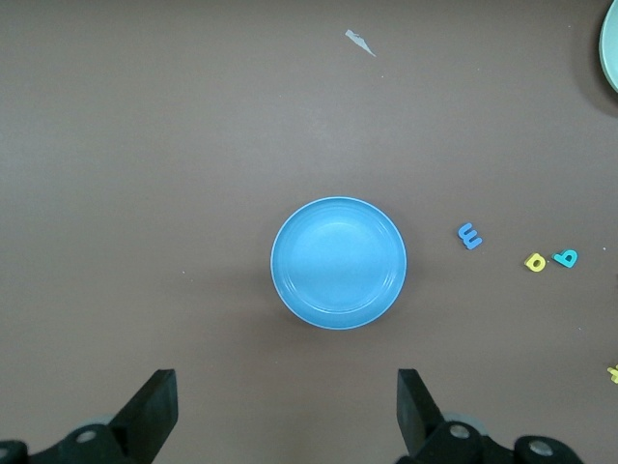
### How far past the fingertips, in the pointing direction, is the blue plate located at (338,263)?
Approx. 0.400 meters.

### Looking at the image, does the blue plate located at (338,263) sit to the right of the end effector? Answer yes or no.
Yes.

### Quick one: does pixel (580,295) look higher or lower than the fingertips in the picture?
Higher.

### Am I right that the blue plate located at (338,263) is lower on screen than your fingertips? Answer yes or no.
No.

